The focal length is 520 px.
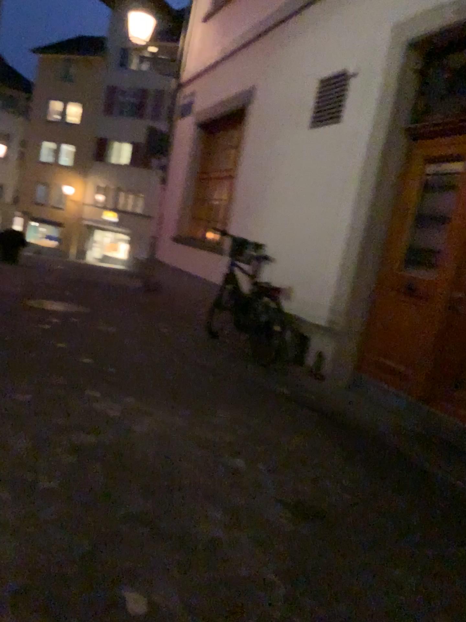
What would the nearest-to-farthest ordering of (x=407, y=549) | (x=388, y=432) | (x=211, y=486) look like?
(x=407, y=549), (x=211, y=486), (x=388, y=432)

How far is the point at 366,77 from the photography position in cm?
427

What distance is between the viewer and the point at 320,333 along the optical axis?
14.6 ft

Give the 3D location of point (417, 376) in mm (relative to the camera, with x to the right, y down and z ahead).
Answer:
(1402, 547, 3934)

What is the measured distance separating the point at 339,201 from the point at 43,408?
2.81 metres

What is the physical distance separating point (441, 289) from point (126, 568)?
2925 mm

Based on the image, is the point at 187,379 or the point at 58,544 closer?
the point at 58,544

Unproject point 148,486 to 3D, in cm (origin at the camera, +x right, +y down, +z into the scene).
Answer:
(-38, 83, 237)

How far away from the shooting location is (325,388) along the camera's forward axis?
4.32m

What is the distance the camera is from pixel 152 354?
4.58 m

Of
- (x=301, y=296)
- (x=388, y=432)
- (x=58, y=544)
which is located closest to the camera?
(x=58, y=544)

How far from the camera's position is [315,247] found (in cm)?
462

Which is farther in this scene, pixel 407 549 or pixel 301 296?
pixel 301 296

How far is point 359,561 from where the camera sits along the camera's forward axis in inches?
81.3

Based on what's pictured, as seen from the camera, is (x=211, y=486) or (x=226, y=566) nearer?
(x=226, y=566)

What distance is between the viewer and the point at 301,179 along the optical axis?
4945 mm

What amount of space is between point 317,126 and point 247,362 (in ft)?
7.43

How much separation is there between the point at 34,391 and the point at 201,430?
3.51ft

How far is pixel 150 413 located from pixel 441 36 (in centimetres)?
344

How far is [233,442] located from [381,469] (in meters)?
0.87

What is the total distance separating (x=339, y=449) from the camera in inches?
125

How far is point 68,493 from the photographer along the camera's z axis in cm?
219

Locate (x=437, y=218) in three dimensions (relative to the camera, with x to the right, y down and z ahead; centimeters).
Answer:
(156, -65, 397)
